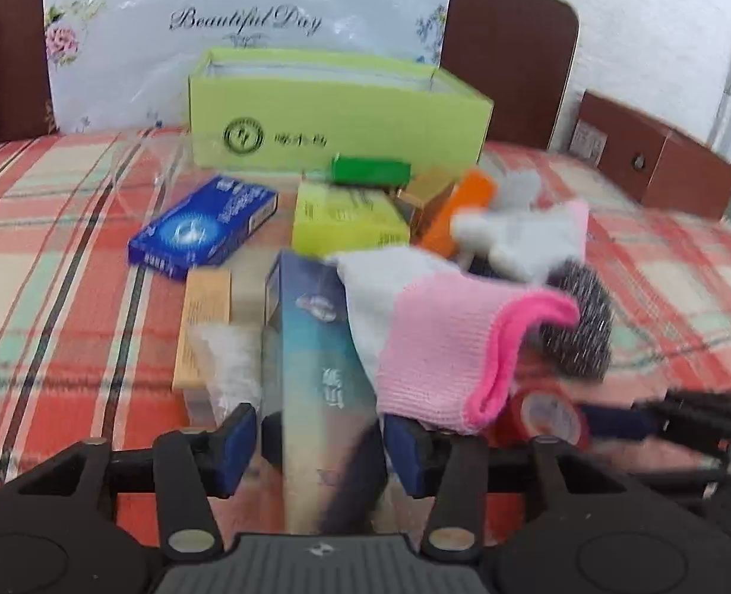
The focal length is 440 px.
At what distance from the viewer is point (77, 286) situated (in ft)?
0.771

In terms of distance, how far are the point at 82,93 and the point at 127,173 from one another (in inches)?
7.48

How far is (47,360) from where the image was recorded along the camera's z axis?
7.37 inches

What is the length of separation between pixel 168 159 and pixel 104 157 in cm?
7.5

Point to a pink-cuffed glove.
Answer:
[440,343]

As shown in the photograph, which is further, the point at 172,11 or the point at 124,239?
the point at 172,11

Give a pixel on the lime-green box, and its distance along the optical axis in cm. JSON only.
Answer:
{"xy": [339, 108], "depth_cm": 35.7}

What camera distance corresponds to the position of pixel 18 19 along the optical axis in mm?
315

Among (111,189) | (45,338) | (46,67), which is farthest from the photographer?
(46,67)

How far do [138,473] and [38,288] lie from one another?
0.219 m

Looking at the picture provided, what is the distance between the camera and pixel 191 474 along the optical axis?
76 mm

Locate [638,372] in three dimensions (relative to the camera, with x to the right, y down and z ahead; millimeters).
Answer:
(197, 52, 270)

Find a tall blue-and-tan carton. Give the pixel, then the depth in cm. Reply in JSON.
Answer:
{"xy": [318, 378], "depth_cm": 14.2}

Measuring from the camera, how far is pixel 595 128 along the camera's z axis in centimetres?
56.8

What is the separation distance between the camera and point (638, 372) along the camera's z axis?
10.57 inches

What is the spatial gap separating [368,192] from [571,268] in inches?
6.37

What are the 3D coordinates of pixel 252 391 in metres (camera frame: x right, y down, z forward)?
(-0.040, 0.034, 0.151)

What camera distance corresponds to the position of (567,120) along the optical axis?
0.612m

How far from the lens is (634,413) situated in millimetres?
187

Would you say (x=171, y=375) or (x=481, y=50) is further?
(x=481, y=50)
